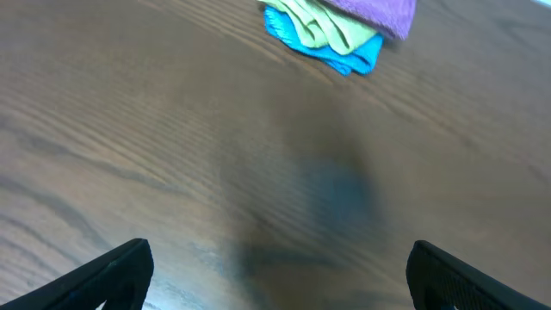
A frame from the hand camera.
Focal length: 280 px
* **Own-frame vertical gripper shift toward the purple cloth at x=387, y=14:** Up
* **the purple cloth sideways correction:** Right by 4.7 in
* **the purple cloth along-axis offset from fingertips:** 10.5 in
